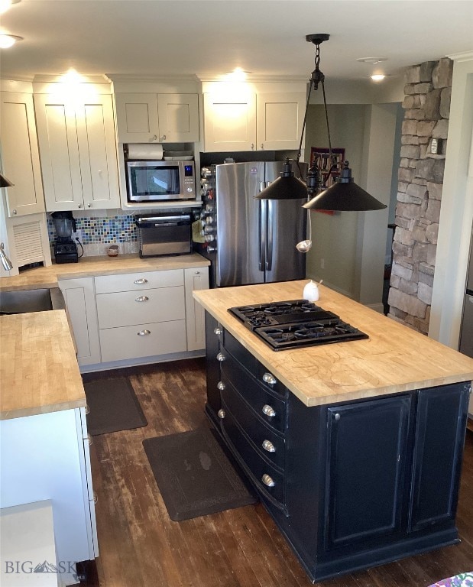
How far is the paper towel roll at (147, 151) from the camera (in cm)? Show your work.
Edge pixels: (127, 152), (163, 151)
Physical size across the line of sight: about 30.5 cm
Size in the image = sqrt((163 - 127)^2 + (152 - 151)^2) = 36 px
Focal length: about 540 px
Depth = focal length * physical size / size in the image = 540 * 30.5 / 36 = 457.5 cm
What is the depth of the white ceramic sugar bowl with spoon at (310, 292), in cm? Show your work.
Edge pixels: (311, 280), (311, 302)
Physical size across the line of sight: about 14.1 cm
Size in the image = 302 - 280 = 22 px
Depth = focal length * physical size / size in the image = 540 * 14.1 / 22 = 346.1 cm
